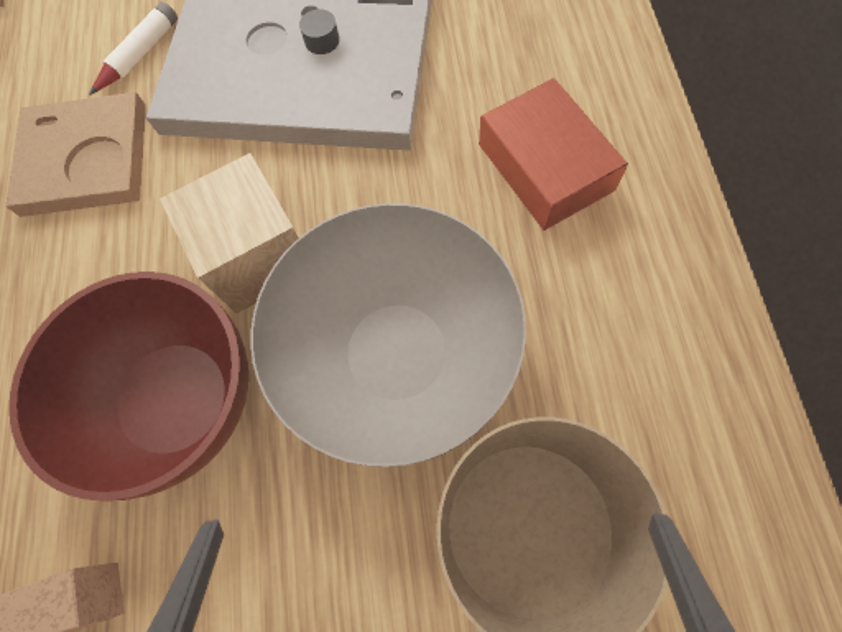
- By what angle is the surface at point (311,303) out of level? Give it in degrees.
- about 43°
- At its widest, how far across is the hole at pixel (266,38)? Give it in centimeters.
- about 2.9cm
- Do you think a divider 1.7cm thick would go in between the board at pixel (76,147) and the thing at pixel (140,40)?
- no
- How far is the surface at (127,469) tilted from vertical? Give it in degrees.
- about 37°
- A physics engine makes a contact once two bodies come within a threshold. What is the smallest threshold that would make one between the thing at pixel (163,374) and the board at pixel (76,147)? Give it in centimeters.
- about 8.5cm
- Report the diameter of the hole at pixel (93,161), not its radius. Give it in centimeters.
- about 3.9cm
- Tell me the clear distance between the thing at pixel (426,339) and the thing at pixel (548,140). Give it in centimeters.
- about 5.1cm
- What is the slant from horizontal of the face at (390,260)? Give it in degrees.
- about 41°
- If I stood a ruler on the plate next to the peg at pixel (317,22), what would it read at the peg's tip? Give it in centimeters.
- about 1.5cm
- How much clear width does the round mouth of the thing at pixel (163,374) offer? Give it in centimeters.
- about 10.7cm
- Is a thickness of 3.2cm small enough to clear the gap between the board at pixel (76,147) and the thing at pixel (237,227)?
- yes
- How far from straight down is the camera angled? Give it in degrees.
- about 20°
